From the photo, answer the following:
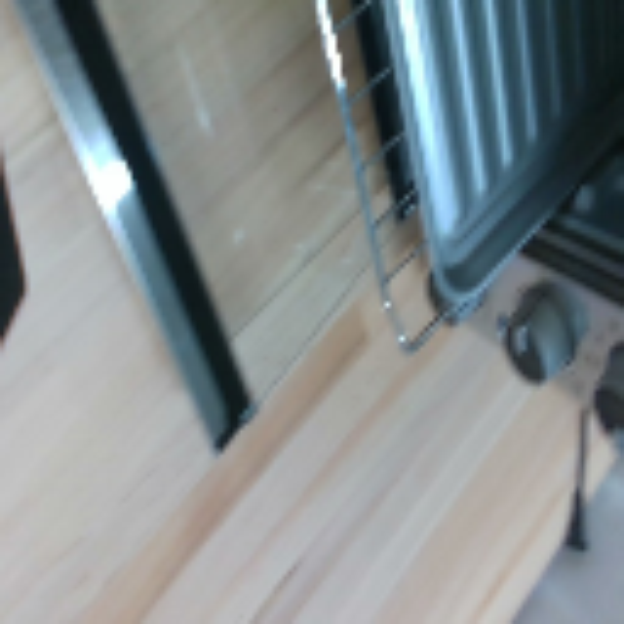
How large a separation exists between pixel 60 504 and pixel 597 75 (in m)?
0.356

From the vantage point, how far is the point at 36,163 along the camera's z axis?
29.2 cm

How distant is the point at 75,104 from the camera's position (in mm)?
287

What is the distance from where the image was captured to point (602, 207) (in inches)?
13.13

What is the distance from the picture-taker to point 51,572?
1.143 ft

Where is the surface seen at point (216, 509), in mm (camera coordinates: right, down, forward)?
(-64, 100, 405)

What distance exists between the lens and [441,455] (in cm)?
53.7

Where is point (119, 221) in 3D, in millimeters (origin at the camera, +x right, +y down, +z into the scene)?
(-93, -32, 292)

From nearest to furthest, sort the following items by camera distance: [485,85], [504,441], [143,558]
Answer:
[485,85] → [143,558] → [504,441]

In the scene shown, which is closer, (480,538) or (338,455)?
(338,455)

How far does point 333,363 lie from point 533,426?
0.921 feet

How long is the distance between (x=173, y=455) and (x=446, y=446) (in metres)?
0.262

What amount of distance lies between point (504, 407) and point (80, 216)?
0.415 meters

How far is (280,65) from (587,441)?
517 millimetres

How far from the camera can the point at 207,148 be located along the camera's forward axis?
33.9 centimetres

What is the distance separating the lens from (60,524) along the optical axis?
1.130ft

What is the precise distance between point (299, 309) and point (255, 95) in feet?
0.365

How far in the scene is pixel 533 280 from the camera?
0.352 meters

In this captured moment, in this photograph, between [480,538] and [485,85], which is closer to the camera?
[485,85]

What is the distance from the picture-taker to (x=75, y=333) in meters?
0.323

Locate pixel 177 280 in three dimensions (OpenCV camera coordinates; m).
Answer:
(-0.069, -0.012, 0.309)

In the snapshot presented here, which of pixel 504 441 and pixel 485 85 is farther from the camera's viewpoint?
pixel 504 441

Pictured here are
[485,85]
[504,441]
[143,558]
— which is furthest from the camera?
[504,441]
